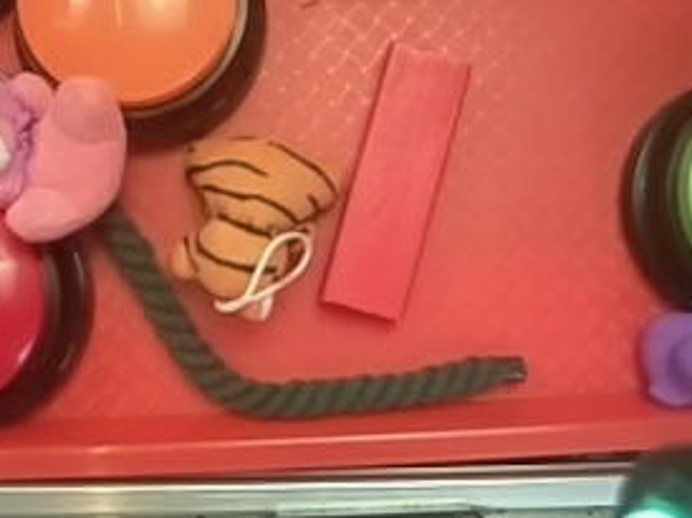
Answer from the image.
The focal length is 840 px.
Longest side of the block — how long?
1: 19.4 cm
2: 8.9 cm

2

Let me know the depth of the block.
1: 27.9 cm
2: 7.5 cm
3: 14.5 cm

1

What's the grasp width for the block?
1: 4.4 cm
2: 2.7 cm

2

